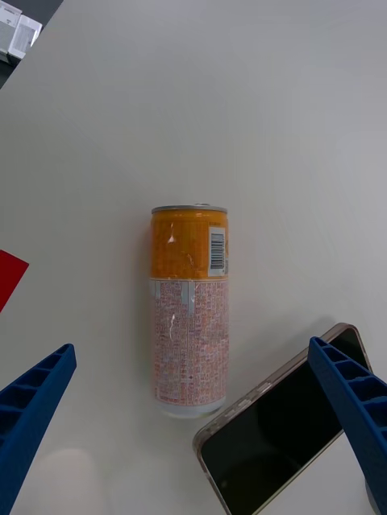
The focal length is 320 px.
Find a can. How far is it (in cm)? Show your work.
Pixel: (189, 256)
Edges: (188, 205), (190, 417)
Apparent span = √((190 − 188)² + (417 − 205)²) = 212 px
Real span ≈ 13.0 cm
Depth = focal length × real span / apparent span = 320 × 13.0 / 212 = 19.6 cm
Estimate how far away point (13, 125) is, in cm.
20.1
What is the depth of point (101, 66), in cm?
22.0
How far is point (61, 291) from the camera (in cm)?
21.2
